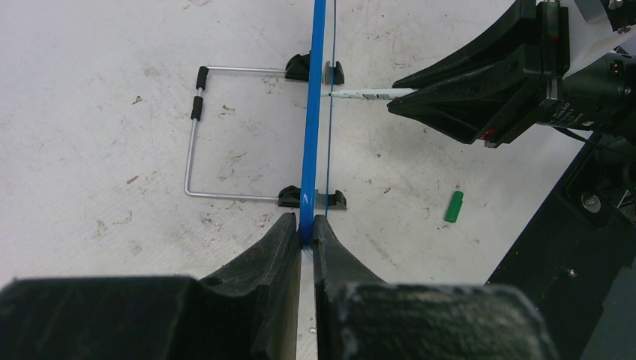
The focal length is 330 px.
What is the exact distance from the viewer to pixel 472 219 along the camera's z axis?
0.397 meters

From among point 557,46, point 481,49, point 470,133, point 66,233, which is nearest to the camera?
point 557,46

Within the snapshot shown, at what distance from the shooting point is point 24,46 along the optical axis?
348 millimetres

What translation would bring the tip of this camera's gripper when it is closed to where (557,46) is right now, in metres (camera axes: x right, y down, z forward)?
(0.158, -0.104, 0.053)

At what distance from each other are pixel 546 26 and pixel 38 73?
46.5 cm

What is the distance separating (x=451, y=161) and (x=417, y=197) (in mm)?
74

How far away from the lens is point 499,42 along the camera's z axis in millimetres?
229

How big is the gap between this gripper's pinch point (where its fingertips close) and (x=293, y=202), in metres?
0.203

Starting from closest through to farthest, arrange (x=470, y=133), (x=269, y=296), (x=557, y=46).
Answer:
(x=269, y=296) → (x=557, y=46) → (x=470, y=133)

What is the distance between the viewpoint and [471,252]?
1.259ft

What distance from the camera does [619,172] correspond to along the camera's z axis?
0.430 m

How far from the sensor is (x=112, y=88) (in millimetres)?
354

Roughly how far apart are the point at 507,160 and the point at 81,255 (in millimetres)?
506

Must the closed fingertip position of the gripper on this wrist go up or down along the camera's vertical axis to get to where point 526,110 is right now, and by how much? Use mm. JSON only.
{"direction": "up", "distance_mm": 69}

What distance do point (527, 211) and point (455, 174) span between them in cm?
10.8

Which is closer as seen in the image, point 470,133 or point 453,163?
point 470,133

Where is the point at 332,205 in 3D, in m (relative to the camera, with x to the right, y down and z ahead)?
(0.018, 0.024, 0.361)

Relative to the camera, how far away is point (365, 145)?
0.397 m

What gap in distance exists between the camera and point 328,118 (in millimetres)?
398

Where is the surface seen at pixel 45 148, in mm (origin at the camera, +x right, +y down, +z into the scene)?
(-272, -36, 322)

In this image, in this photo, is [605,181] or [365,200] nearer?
[365,200]

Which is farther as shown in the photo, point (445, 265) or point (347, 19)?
point (347, 19)

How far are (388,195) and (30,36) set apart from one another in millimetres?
438

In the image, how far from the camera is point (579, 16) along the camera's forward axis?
18.6 cm

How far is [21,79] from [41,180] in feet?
0.384

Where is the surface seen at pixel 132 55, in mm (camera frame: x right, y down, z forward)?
(-212, -149, 370)

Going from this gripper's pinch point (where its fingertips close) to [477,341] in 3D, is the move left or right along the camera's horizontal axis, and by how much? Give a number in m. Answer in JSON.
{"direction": "right", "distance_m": 0.020}
